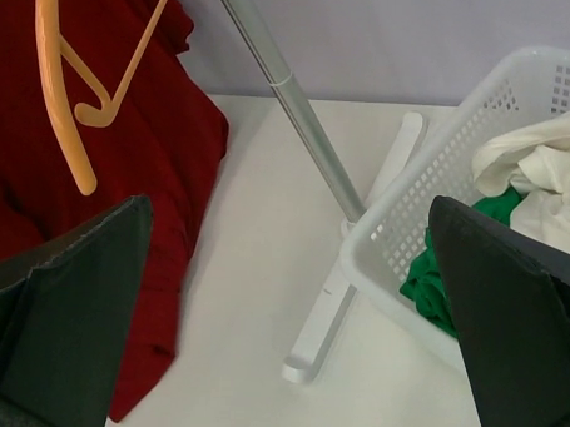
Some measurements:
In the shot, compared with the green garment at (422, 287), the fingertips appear higher.
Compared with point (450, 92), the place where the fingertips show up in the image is lower.
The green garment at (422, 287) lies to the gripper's right.
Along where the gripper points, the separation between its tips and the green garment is 9.3 cm.
